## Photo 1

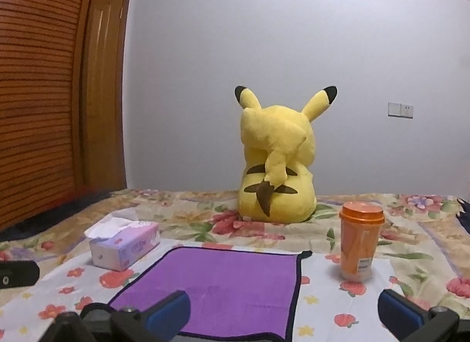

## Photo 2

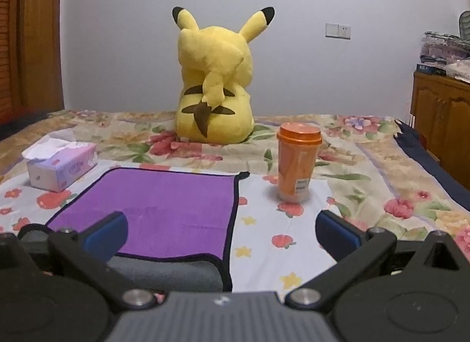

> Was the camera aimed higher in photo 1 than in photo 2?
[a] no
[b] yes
b
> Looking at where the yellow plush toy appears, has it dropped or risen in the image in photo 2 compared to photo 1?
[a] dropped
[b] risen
b
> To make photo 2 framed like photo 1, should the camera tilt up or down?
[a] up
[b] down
a
